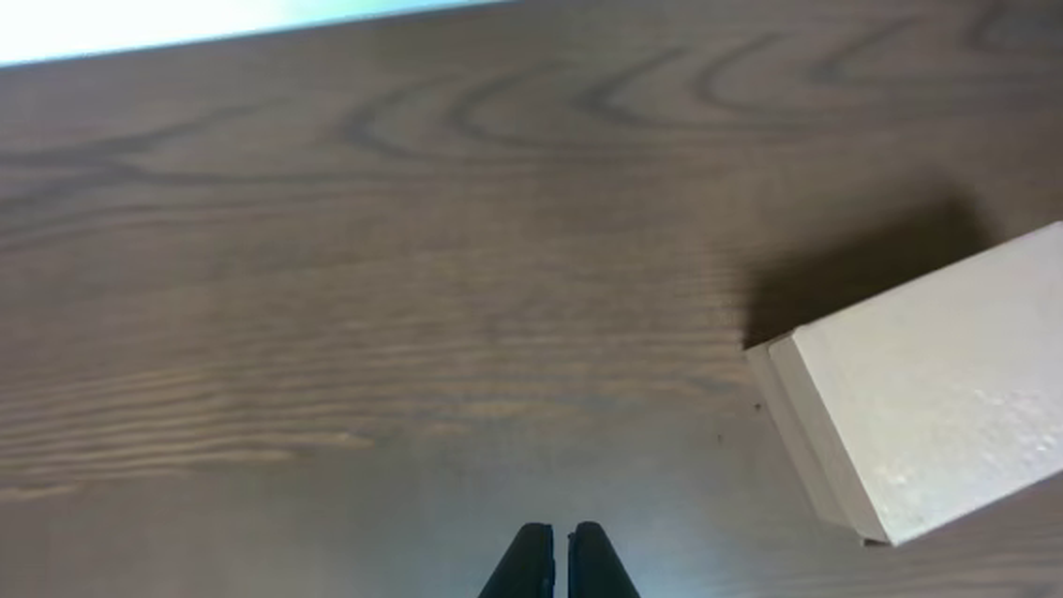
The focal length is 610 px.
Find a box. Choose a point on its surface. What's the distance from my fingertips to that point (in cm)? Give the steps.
Where the fingertips would meet: at (552, 553), depth: about 9.5 cm
Box: at (970, 383), depth: about 37.0 cm
Ahead = object depth - fingertip depth = 37.0 - 9.5 = 27.5 cm
Right of the fingertips: about 25.3 cm
Down from the fingertips: about -0.6 cm
Distance = sqrt(ahead^2 + right^2 + down^2) = sqrt(27.5^2 + 25.3^2 + (-0.6)^2) = 37.4 cm
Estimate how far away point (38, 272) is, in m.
0.48
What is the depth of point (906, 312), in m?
0.38
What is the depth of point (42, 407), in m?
0.46
